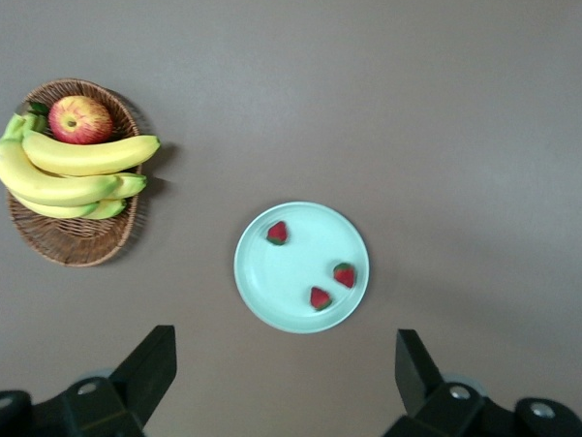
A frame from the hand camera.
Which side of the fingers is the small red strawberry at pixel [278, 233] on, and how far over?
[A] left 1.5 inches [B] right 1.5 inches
A
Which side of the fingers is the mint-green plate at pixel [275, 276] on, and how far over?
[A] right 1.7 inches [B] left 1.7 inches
B
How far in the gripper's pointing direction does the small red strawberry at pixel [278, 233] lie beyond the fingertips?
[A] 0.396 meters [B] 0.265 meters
A
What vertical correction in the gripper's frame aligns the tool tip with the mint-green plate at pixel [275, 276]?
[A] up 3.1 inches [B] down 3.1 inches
B
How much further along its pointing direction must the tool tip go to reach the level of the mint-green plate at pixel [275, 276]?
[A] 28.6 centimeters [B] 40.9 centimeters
B
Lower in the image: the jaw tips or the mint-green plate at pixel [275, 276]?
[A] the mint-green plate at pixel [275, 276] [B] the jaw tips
B
